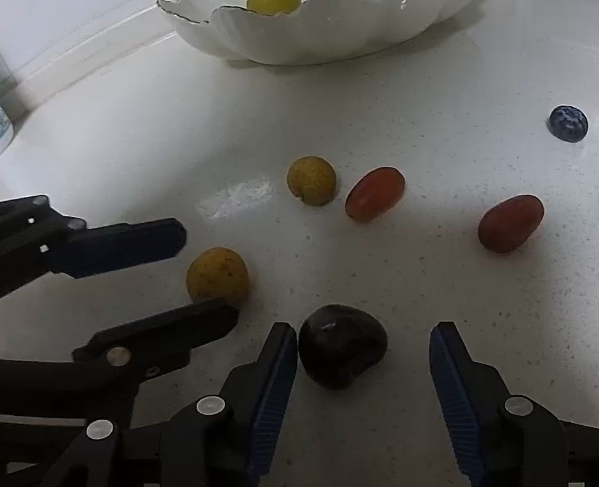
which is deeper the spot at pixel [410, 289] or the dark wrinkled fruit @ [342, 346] spot at pixel [410, 289]
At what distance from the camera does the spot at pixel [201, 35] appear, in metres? 0.236
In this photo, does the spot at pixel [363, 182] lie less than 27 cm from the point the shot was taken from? Yes
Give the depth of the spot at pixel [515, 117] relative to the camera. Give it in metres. 0.185
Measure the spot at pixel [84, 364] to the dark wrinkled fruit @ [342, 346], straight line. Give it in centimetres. 7.9
